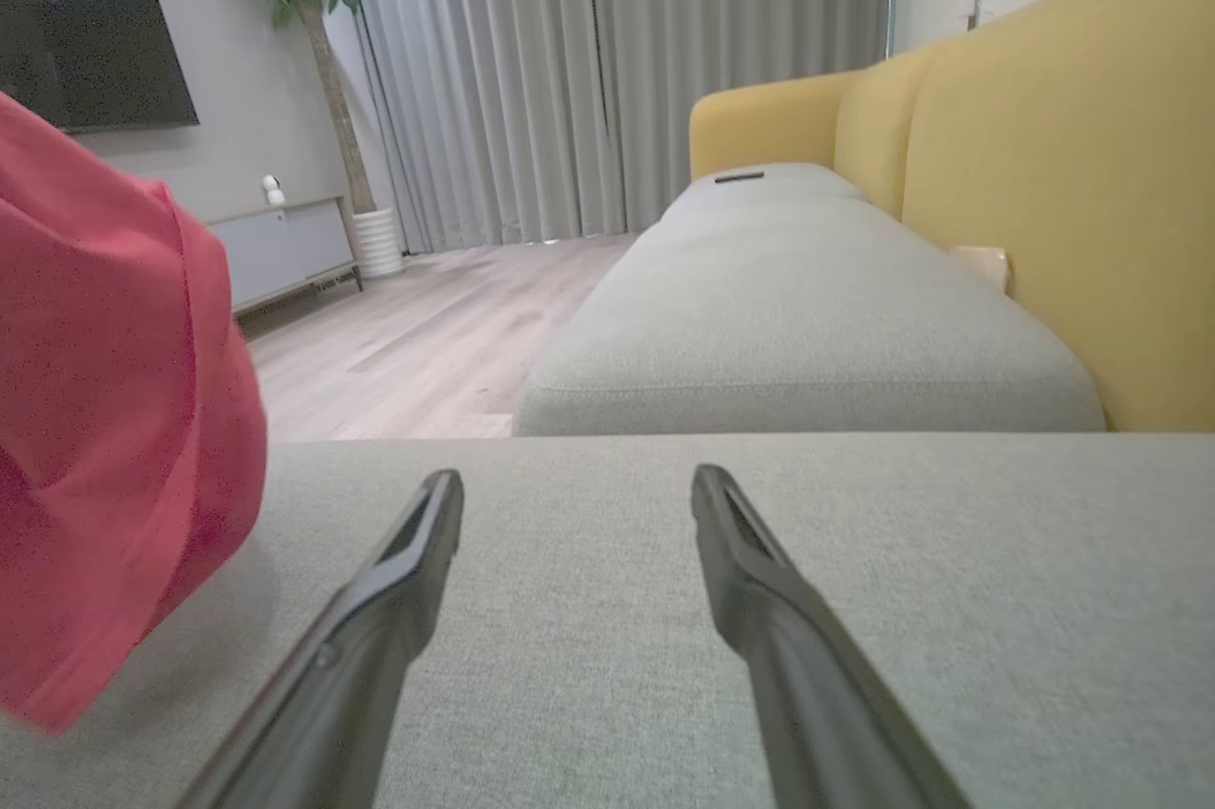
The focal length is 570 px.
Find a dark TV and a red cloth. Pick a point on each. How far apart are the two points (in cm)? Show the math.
Dark TV: at (63, 40), depth ≈ 183.9 cm
Red cloth: at (47, 421), depth ≈ 18.5 cm
Gap across the image ≈ 207.0 cm
Depth gap = 183.9 - 18.5 = 165.4 cm
Total distance = √(gap across the image² + depth gap²) = √(207.0² + 165.4²) = 265.0 cm
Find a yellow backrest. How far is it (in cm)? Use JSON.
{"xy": [1108, 142], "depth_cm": 51.5}
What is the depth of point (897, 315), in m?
0.570
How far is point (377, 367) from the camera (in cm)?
183.5
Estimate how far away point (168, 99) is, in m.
2.224
